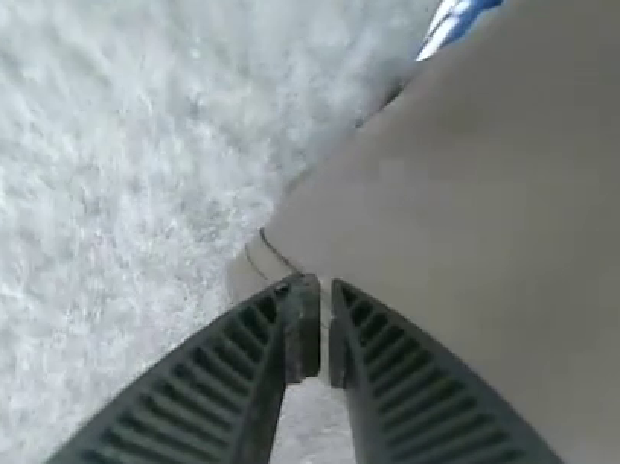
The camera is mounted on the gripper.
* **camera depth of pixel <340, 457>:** 265mm
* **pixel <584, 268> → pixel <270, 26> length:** 108mm
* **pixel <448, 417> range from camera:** 95mm
